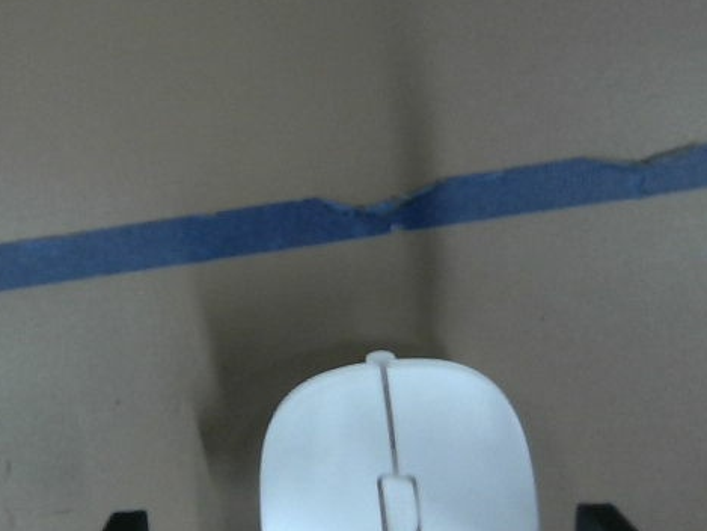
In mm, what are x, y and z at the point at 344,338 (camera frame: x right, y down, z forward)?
(-2, 16, 151)

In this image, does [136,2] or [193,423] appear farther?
[193,423]

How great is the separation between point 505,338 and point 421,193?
0.124ft

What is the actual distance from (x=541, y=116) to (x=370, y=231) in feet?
0.13

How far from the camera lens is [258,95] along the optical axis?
0.13 m

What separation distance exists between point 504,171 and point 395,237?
0.083ft

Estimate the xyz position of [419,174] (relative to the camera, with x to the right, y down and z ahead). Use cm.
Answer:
(1.3, -1.8, 14.2)

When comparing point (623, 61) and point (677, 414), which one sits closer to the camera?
point (623, 61)

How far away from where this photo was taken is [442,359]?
15.5cm

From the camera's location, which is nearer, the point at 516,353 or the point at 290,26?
the point at 290,26

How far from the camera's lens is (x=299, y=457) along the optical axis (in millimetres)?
141

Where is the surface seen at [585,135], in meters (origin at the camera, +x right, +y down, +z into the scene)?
(0.046, -0.026, 0.142)

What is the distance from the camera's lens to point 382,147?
13.9 centimetres

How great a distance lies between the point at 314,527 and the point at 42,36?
0.11 meters

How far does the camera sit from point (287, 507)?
0.465ft

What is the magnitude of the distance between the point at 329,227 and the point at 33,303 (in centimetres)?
6.4

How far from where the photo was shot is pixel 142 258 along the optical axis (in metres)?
0.14

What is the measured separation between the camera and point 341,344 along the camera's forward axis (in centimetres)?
15.2

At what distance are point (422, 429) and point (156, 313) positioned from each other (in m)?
0.06

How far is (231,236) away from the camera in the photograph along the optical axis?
14.2 cm

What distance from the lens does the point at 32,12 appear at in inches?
4.95
